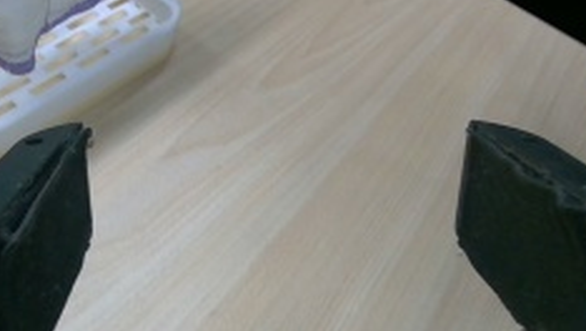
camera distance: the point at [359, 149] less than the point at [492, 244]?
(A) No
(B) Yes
A
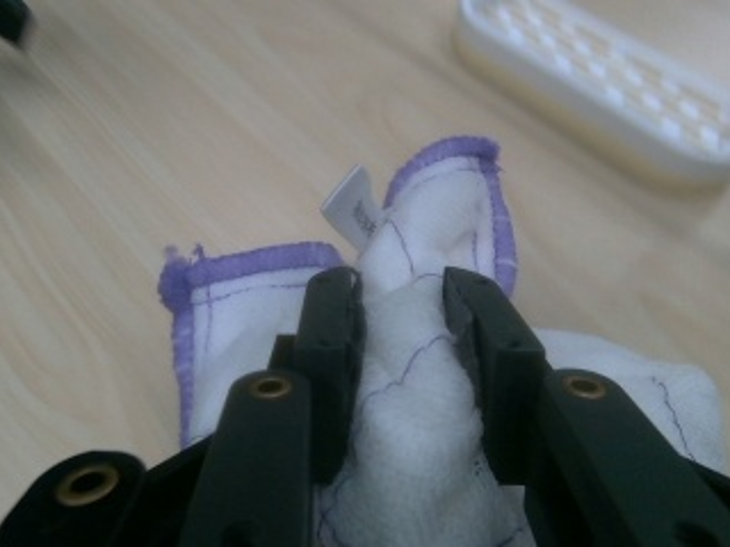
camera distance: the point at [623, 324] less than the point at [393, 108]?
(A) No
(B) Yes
B
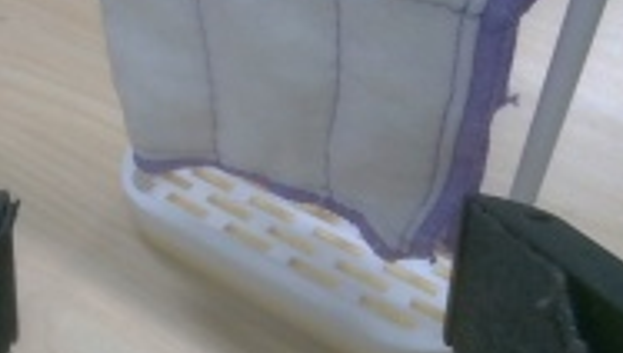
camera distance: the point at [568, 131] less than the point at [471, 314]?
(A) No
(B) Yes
A
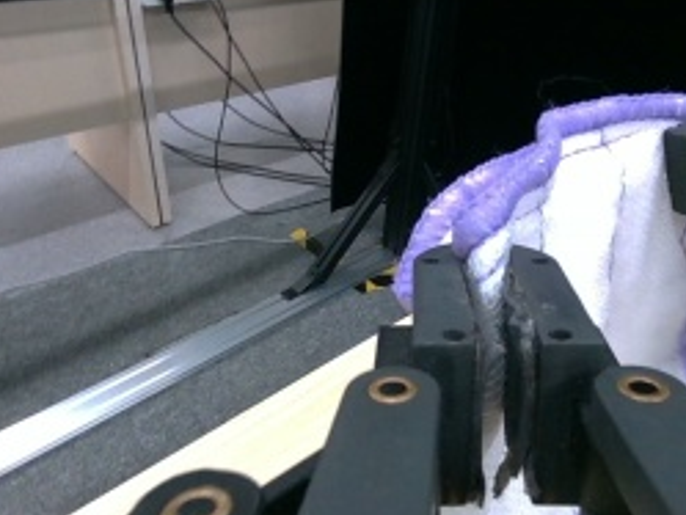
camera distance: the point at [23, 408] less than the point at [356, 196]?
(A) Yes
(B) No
A
